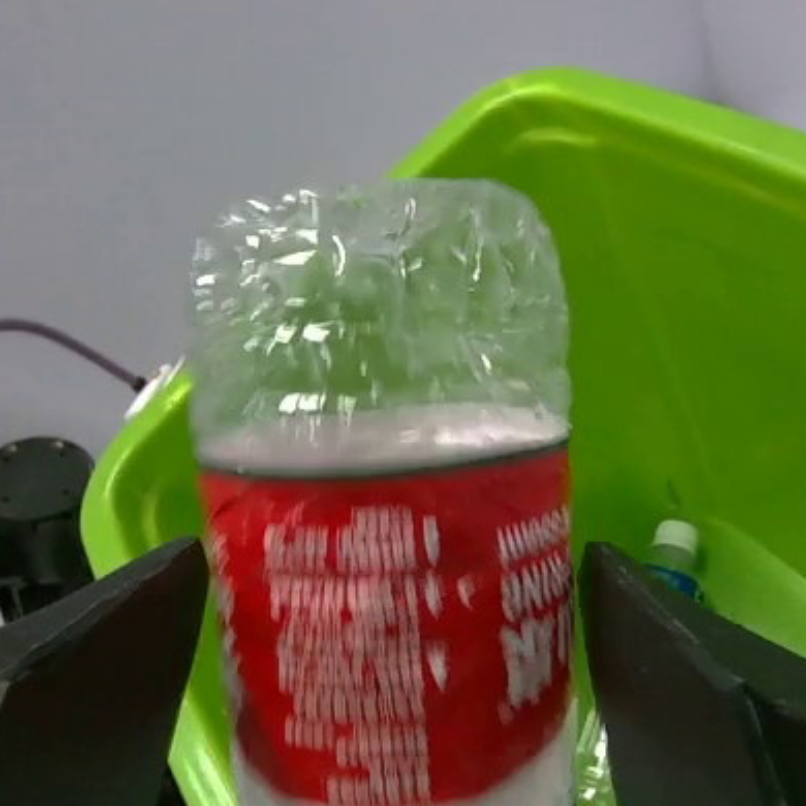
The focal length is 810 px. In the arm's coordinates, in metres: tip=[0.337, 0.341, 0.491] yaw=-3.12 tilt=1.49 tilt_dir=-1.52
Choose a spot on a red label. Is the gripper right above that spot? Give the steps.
Red label: pixel (395, 608)
Going straight down, the gripper lands at: (389, 556)
Error right in the picture ≈ 0.011 m
Error up in the picture ≈ -0.019 m
Picture right, in the arm's axes = (cos(yaw), sin(yaw)) = (cos(-3.12), sin(-3.12)) = (-1.000, -0.022)
Picture up, in the arm's axes = (-sin(yaw), cos(yaw)) = (0.022, -1.000)
Move = error right × picture right + error up × picture up = 0.011 × (-1.000, -0.022) + (-0.019) × (0.022, -1.000) = (-0.011, 0.019) m
New position = tip + move = (0.337, 0.341) + (-0.011, 0.019) = (0.326, 0.360) m
Distance to move = √((-0.011)² + 0.019²) = 0.022 m
Lined up (within 0.02 m)? 0.022 ≥ 0.02, so no
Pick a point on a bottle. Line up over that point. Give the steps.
Bottle: pixel (377, 354)
Going straight down, the gripper lands at: (389, 556)
Error right in the picture ≈ 0.015 m
Error up in the picture ≈ 0.016 m
Picture right, in the arm's axes = (cos(yaw), sin(yaw)) = (cos(-3.12), sin(-3.12)) = (-1.000, -0.022)
Picture up, in the arm's axes = (-sin(yaw), cos(yaw)) = (0.022, -1.000)
Move = error right × picture right + error up × picture up = 0.015 × (-1.000, -0.022) + 0.016 × (0.022, -1.000) = (-0.015, -0.016) m
New position = tip + move = (0.337, 0.341) + (-0.015, -0.016) = (0.322, 0.325) m
Distance to move = √((-0.015)² + (-0.016)²) = 0.022 m
Already lined up (within 0.02 m)? 0.022 ≥ 0.02, so no
